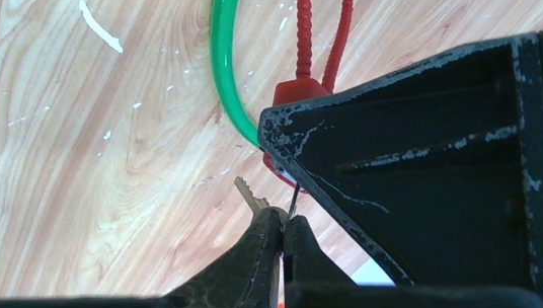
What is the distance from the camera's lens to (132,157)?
0.950 ft

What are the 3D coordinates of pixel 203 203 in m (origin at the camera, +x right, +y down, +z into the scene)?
(-0.057, 0.042, 0.370)

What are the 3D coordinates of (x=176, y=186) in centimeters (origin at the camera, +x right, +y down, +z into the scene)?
(-7.1, 2.5, 33.6)

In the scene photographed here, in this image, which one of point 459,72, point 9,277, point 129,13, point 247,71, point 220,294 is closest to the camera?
point 220,294

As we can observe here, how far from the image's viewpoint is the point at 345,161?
0.394 ft

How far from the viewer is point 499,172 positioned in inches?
3.84

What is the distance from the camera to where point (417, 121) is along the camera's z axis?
0.113 meters

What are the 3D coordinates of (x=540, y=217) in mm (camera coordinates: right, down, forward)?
(50, 12, 76)

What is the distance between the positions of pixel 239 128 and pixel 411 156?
21.3 cm

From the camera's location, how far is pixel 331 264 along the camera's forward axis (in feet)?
0.306

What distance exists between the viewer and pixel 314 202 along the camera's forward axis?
19.03 inches

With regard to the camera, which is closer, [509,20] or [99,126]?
[99,126]

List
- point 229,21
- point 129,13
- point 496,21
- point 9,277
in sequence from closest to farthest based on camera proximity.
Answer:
1. point 129,13
2. point 229,21
3. point 9,277
4. point 496,21

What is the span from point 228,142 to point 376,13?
142 millimetres

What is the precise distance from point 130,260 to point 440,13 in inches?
13.00

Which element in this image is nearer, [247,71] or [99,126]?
[99,126]

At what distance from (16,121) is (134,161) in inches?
3.08

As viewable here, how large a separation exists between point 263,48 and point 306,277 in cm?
21.2

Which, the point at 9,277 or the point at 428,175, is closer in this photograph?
the point at 428,175

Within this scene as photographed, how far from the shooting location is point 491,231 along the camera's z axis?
94 mm

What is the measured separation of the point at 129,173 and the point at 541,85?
0.264 meters

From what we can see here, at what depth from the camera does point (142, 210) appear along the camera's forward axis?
1.101 ft

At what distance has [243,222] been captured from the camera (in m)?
0.433
